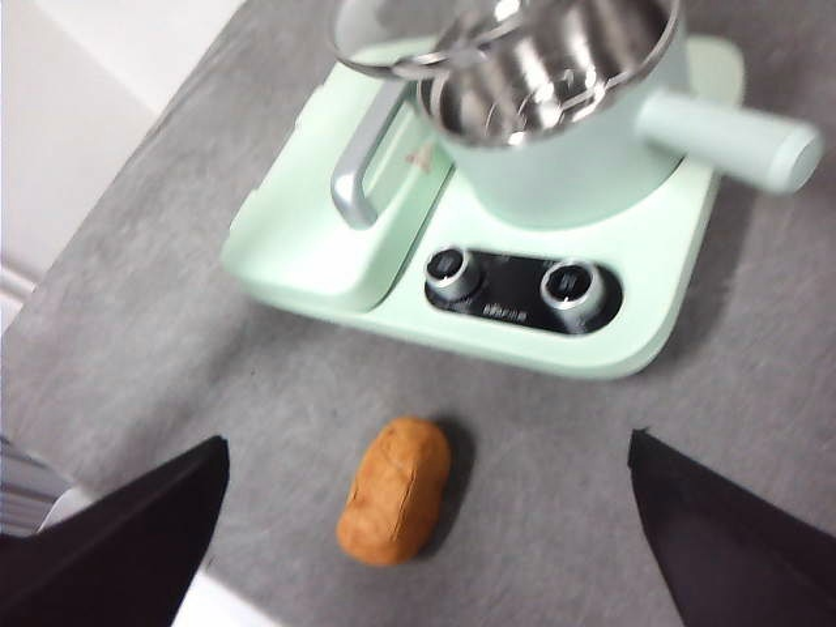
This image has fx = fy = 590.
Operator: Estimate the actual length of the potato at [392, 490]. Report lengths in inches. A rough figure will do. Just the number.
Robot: 4
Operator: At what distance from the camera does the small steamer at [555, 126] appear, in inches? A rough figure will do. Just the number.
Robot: 12
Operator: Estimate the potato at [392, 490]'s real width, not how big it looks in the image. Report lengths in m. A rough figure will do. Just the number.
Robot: 0.06
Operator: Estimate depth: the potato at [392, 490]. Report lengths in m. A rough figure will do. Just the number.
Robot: 0.35
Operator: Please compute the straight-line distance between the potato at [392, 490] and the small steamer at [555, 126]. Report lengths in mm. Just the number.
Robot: 223
